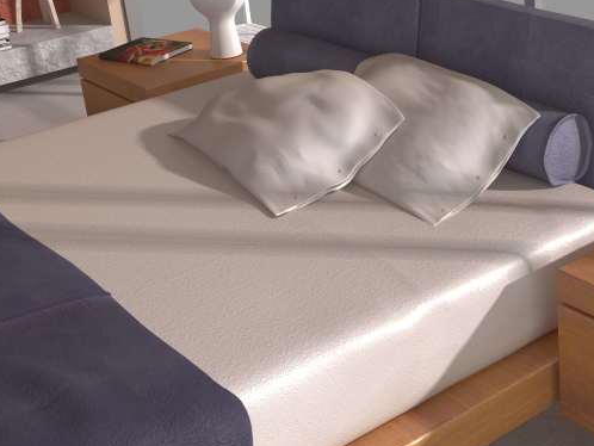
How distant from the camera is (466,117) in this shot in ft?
8.95

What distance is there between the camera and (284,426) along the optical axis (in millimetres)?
2115

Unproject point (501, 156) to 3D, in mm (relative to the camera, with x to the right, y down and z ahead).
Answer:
(522, -168, 2663)

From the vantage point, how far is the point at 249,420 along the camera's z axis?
6.65 ft

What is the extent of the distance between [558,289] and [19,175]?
167cm

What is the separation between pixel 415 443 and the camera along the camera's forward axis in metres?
2.26

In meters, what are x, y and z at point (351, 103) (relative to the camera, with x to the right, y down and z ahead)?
(0.15, -0.33, 2.88)

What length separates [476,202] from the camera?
2.65 metres

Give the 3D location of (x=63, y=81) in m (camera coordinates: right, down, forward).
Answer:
(-1.32, -0.81, 6.10)

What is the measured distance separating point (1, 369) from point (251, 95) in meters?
1.26

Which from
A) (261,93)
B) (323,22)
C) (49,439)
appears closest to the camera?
(49,439)

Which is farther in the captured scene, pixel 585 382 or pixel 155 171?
pixel 155 171

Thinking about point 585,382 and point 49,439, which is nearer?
point 49,439

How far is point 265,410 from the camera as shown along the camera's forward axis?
208 centimetres

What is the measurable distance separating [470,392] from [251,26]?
4.46 meters

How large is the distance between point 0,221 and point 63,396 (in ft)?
3.27

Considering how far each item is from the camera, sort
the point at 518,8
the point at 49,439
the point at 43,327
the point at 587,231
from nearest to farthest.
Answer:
the point at 49,439 → the point at 43,327 → the point at 587,231 → the point at 518,8

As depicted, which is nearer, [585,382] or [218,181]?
[585,382]

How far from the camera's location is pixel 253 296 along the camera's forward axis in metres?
2.36

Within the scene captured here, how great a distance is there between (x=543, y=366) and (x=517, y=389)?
3.6 inches

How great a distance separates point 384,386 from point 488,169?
0.71 metres

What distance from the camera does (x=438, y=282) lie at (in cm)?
232

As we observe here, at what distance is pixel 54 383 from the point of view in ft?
6.74
